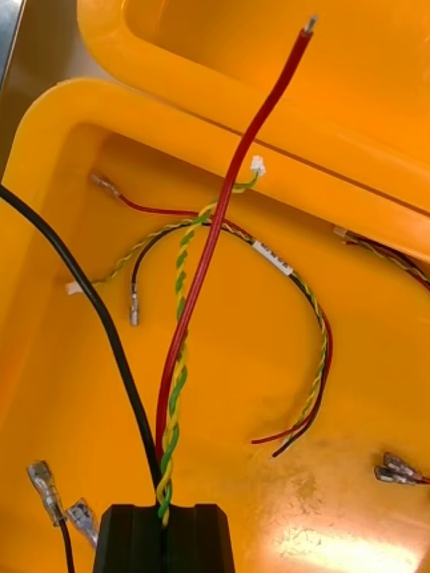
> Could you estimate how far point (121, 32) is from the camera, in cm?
16.6 cm
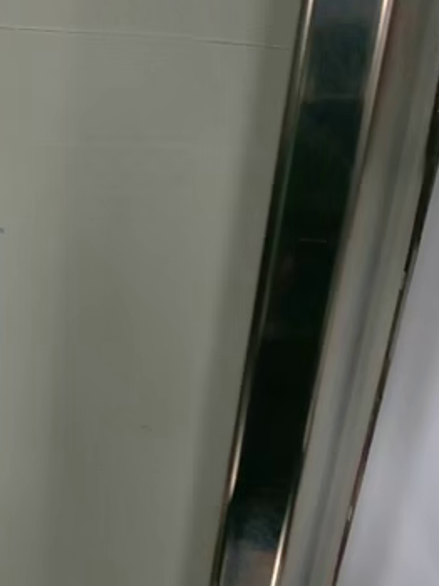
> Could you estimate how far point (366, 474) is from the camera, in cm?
13.1 cm
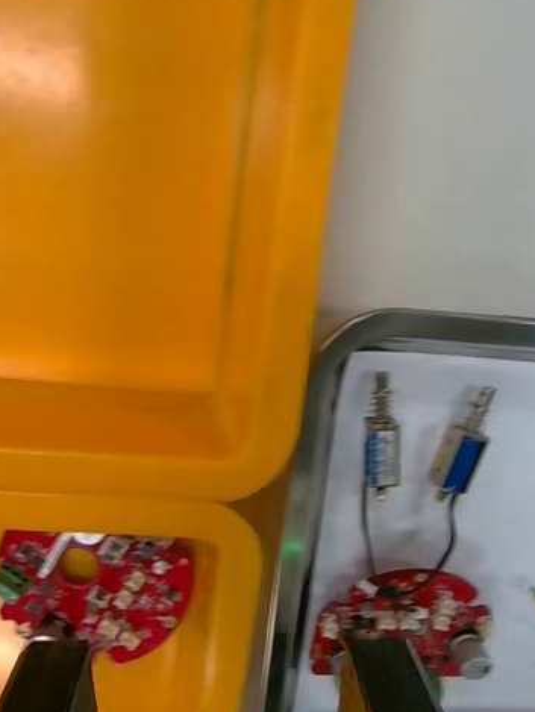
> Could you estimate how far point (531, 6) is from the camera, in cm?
25.5 cm
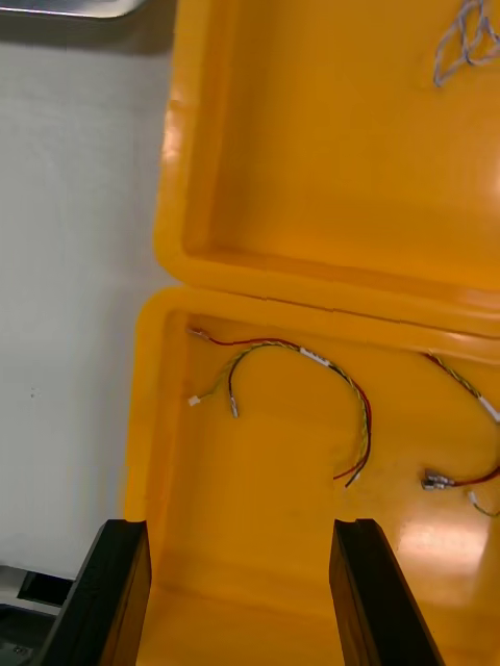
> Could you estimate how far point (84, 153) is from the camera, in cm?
28.6 cm
